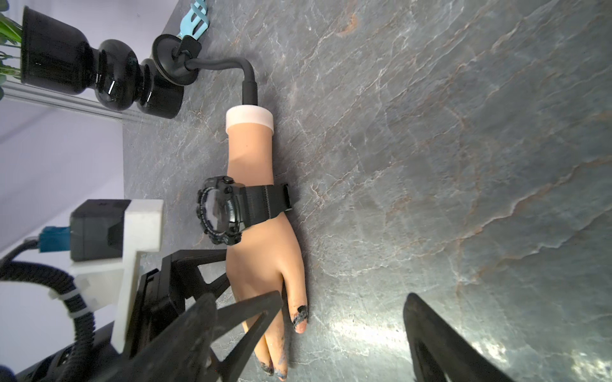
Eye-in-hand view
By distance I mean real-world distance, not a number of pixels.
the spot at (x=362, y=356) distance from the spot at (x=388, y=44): 23 centimeters.
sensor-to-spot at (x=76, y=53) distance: 30 centimeters.
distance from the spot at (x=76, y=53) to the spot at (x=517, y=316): 54 centimeters.
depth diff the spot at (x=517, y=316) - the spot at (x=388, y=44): -5 centimeters.
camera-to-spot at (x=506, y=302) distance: 12 centimeters.
